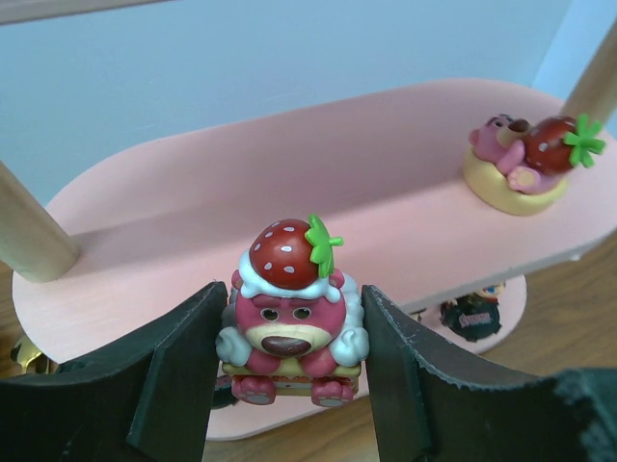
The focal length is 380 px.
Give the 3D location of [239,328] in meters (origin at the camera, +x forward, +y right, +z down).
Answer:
(0.121, -0.024, 0.031)

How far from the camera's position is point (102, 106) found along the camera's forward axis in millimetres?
414

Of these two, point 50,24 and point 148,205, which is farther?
point 50,24

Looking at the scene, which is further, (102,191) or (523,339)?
(523,339)

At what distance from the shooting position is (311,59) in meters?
0.465

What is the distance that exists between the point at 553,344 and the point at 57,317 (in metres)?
0.419

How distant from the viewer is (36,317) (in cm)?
18.8

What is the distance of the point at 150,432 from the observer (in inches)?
3.01

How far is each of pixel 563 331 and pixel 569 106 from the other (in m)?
0.236

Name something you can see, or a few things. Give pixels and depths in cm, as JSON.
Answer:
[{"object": "bear", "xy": [289, 313], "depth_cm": 11.2}]

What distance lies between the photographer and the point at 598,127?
0.186 meters

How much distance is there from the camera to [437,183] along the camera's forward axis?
0.790ft

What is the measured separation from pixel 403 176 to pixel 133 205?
0.172 m

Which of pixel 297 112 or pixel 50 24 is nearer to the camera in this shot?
pixel 297 112

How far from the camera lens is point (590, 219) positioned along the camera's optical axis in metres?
0.220

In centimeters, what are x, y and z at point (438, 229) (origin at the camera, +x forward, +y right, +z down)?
(21.8, 7.2, -0.3)

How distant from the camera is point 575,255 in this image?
21.8 centimetres

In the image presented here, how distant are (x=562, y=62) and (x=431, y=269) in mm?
564
